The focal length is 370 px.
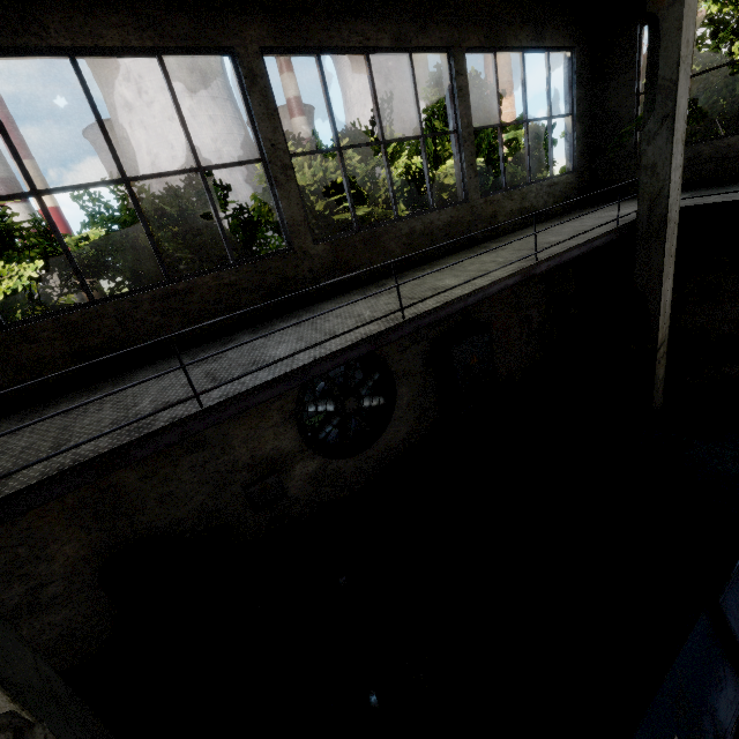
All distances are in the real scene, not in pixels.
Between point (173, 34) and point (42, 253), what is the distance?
1147 cm

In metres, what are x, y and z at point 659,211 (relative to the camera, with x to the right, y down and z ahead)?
(4.99, -2.71, 6.35)

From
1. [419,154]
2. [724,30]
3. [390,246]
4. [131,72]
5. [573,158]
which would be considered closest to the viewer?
[390,246]

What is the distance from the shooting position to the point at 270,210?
1442 centimetres

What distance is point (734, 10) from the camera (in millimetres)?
13961

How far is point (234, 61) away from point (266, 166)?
128 cm

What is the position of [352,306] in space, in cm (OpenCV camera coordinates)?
(-25, -93, 545)

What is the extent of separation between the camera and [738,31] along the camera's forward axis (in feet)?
50.3

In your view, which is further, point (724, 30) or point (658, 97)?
point (724, 30)

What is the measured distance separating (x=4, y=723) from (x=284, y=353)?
3362 millimetres

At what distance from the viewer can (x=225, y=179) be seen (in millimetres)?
62531

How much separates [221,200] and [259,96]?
50.6 ft

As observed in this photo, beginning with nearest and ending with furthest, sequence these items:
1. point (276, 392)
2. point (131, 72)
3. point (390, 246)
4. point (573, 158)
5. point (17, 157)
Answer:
point (276, 392)
point (17, 157)
point (390, 246)
point (573, 158)
point (131, 72)

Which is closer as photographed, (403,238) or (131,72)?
(403,238)

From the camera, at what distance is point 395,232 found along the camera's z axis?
6867 mm

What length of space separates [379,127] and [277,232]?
1051 centimetres

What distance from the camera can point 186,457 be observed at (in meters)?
5.61

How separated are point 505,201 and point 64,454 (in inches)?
350

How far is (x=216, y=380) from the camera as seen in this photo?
379 cm

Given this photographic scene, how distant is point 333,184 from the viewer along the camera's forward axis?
1180 centimetres

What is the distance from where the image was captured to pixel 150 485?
5410mm

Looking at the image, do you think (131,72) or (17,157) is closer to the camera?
(17,157)

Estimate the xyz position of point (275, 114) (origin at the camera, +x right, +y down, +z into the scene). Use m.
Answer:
(-1.36, -3.67, 5.32)
